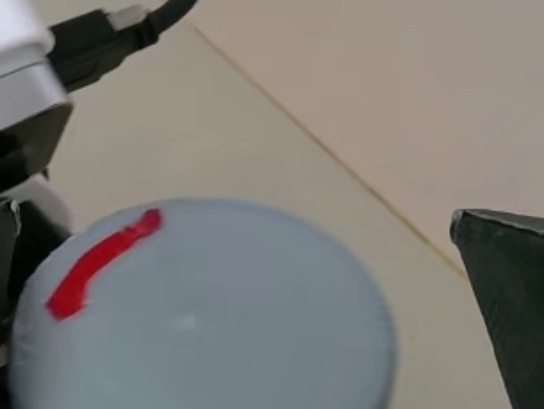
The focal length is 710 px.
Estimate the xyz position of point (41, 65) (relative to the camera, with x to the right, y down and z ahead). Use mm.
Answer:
(-42, -25, 124)

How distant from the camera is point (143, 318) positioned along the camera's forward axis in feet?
0.27

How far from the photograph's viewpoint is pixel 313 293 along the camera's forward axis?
0.298 ft

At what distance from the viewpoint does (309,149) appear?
43.9 cm

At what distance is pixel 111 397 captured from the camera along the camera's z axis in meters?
0.07

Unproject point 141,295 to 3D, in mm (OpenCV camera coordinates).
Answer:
(-16, 11, 86)

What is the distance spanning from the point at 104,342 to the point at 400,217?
0.33 m

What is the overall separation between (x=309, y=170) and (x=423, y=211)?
2.71 inches

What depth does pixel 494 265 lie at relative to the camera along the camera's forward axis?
94 millimetres

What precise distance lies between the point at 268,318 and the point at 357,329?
0.039ft

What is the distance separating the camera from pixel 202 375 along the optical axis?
3.05 inches

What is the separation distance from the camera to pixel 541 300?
85 millimetres

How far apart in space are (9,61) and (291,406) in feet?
0.26

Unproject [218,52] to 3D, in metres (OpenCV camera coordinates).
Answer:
(-0.040, -0.114, 0.523)

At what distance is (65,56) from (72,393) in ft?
0.29

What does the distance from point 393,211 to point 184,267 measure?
320 mm

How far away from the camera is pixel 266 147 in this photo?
17.20 inches

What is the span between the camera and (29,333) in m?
0.08
